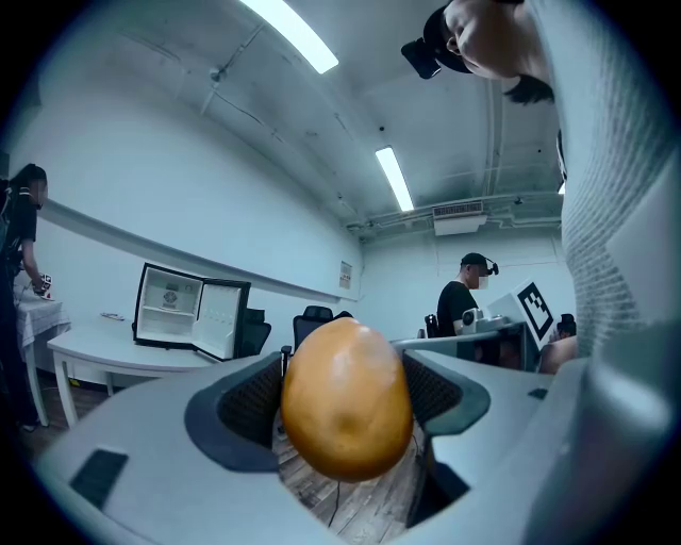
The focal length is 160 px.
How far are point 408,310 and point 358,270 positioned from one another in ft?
4.985

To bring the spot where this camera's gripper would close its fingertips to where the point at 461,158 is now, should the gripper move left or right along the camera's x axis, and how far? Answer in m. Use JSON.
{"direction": "right", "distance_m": 1.908}

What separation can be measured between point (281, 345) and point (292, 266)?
1158mm

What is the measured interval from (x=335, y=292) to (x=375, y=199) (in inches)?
80.24

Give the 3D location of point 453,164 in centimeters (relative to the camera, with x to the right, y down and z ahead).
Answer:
(185.3, -181.2, 206.1)

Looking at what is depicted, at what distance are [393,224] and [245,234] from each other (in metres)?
2.921

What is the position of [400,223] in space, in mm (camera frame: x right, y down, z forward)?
(1294, -1116, 3393)

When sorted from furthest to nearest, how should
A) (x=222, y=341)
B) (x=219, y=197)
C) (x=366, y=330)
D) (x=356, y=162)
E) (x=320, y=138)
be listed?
(x=356, y=162) > (x=320, y=138) > (x=219, y=197) > (x=222, y=341) > (x=366, y=330)

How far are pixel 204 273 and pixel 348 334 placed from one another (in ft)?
6.464

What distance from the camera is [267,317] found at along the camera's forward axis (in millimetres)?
1983

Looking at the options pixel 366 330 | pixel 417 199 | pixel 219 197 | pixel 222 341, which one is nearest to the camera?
pixel 366 330

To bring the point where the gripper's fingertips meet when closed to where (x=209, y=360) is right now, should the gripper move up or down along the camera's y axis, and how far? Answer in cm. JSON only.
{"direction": "down", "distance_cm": 46.2}

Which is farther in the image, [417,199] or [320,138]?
[417,199]

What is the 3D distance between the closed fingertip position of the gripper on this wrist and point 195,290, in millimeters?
1402

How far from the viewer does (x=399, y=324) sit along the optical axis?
3235 mm

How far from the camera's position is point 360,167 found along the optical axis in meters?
2.376

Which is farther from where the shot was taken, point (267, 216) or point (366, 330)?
point (267, 216)

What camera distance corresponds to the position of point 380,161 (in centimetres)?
167.3

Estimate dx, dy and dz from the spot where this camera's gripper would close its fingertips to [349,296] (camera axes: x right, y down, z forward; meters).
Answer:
(0.145, 0.483, 3.480)

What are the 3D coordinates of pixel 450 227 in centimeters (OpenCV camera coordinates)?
(220.9, -93.5, 286.7)

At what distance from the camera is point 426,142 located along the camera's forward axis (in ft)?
5.945

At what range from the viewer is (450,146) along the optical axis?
1.780 metres

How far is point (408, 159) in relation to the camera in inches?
84.16

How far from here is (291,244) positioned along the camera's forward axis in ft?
7.625

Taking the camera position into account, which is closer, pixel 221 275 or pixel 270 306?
pixel 221 275

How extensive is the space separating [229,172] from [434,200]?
3.592 m

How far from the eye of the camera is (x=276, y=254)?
2095 millimetres
